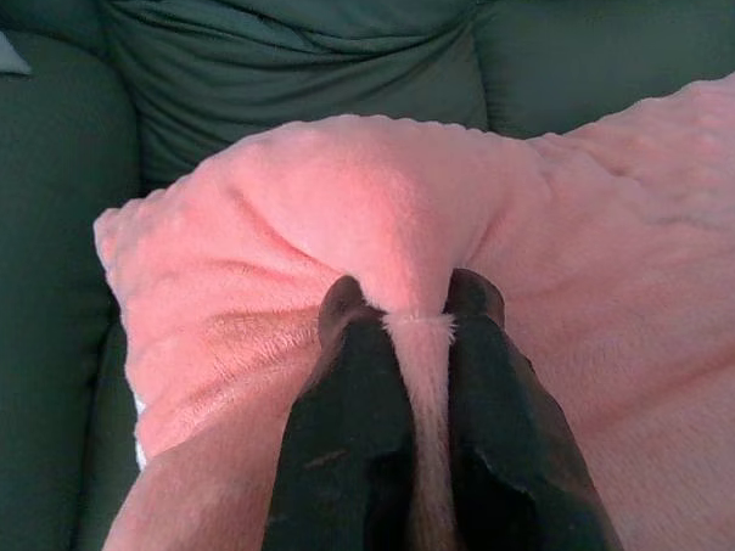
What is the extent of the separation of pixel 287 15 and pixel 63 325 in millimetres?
435

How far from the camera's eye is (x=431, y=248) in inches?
3.34

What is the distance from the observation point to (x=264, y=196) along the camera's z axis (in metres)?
0.117

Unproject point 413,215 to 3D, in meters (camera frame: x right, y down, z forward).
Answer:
(0.008, -0.010, 0.087)

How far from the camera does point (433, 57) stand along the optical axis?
2.169ft

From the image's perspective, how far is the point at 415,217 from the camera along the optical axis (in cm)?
8.7

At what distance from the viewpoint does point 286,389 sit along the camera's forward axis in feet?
0.323

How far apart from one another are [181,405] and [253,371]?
0.063 ft

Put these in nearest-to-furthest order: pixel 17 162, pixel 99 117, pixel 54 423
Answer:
pixel 54 423, pixel 17 162, pixel 99 117

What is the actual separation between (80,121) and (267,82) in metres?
0.205

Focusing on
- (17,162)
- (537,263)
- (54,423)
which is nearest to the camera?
(537,263)

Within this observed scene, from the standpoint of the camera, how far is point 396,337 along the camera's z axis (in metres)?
0.070

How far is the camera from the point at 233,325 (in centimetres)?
11.5

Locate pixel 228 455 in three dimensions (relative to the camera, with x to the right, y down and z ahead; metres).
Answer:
(-0.024, 0.031, 0.084)

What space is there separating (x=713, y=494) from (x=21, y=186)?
40.4 centimetres

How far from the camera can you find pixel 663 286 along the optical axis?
126mm

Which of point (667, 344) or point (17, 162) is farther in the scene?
point (17, 162)

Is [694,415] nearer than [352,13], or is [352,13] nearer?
[694,415]

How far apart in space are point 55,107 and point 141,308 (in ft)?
1.349

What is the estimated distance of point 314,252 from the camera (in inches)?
4.16

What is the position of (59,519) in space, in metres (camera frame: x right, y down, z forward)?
(-0.156, 0.124, 0.249)

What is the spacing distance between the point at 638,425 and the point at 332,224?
69mm

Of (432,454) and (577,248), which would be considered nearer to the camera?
(432,454)
